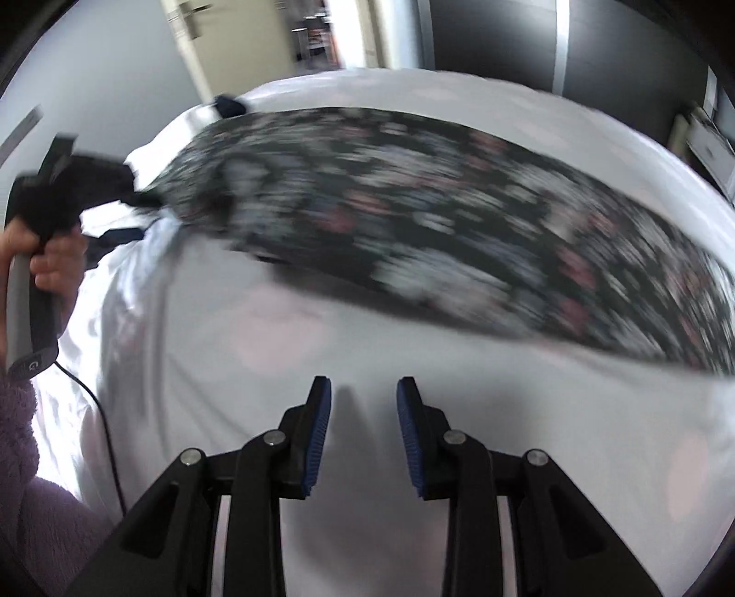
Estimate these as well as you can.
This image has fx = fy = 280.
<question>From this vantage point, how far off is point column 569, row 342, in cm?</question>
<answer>~13.7 cm</answer>
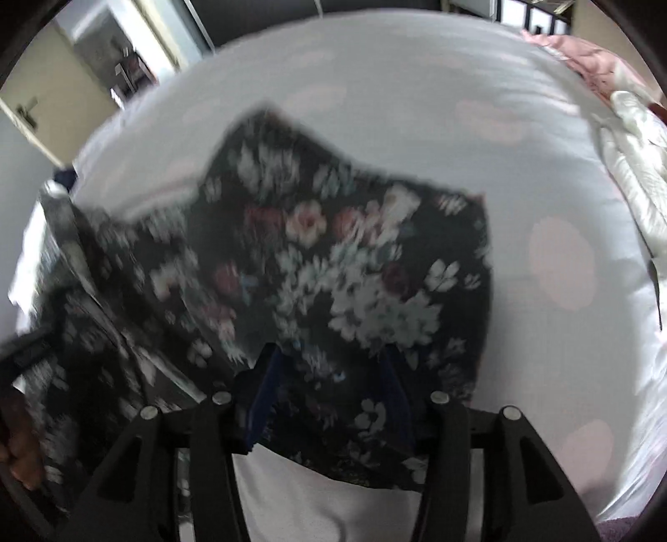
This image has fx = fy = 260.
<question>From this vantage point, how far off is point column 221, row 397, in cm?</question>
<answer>~7.3 cm</answer>
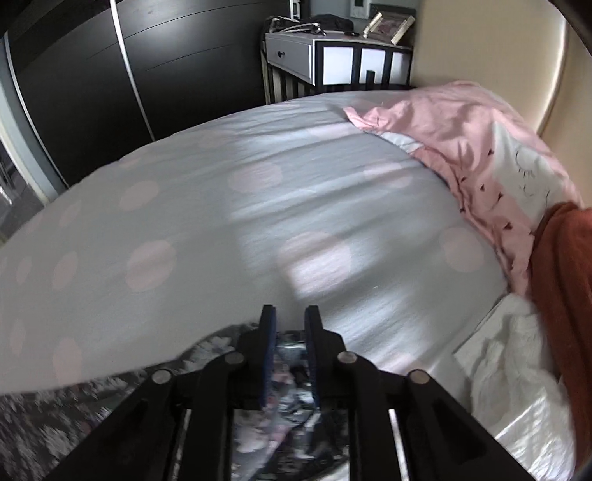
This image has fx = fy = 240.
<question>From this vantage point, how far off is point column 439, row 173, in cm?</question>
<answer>~31.4 cm</answer>
